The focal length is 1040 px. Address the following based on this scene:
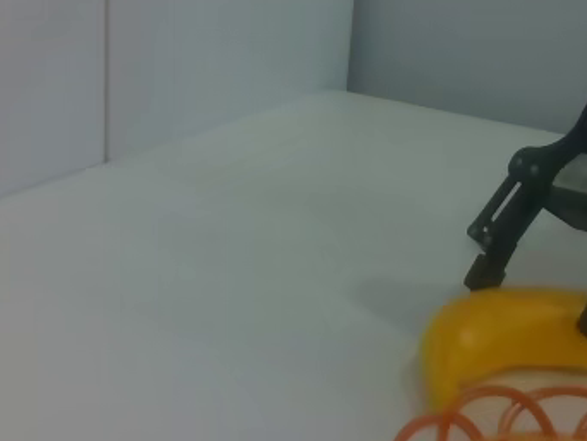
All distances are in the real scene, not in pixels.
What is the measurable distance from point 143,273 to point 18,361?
114mm

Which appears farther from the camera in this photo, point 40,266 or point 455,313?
point 40,266

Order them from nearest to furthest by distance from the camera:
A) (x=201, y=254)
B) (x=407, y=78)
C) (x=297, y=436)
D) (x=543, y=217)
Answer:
(x=297, y=436) < (x=201, y=254) < (x=543, y=217) < (x=407, y=78)

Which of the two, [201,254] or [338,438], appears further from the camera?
[201,254]

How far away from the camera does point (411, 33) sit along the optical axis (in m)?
1.010

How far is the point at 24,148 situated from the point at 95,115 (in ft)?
0.222

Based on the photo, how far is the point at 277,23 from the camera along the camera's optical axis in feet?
2.949

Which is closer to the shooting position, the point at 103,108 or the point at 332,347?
the point at 332,347

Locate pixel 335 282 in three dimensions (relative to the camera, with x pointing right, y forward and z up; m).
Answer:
(0.024, 0.585, -0.035)

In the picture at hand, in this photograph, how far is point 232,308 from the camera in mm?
543

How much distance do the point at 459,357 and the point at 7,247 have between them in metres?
0.268

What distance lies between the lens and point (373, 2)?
1020 millimetres

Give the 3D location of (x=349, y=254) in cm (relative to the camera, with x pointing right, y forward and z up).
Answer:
(3.3, 62.5, -2.1)

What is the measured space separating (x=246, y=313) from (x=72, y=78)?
0.238 m

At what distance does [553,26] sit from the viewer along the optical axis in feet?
3.094

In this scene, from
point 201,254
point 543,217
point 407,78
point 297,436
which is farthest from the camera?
point 407,78

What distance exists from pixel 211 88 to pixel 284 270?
281 mm

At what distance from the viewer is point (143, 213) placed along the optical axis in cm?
66.0

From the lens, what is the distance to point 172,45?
2.534 feet

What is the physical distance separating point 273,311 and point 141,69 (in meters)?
0.276

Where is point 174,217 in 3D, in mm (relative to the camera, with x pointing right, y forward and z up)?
(-75, 659, 2)

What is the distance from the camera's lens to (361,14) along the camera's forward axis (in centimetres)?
102.9

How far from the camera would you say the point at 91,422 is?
1.412 ft
